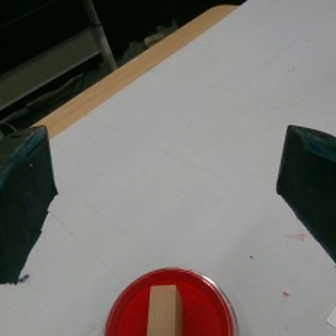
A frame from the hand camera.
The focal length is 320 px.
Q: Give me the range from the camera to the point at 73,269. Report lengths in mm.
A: Around 244 mm
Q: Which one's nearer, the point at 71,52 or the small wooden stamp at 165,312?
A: The small wooden stamp at 165,312
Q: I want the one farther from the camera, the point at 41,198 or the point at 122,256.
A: The point at 122,256
